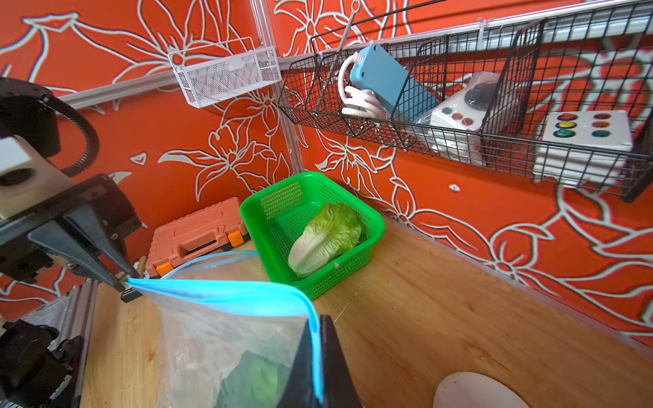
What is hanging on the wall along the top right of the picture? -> A black wire basket
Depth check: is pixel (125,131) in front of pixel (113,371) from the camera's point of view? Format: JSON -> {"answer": false}
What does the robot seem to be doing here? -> It seems to be holding open a clear zip bag with something green inside, perhaps to pack vegetables.
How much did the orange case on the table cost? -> I can't tell its price from the photo.
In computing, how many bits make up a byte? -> Eight bits
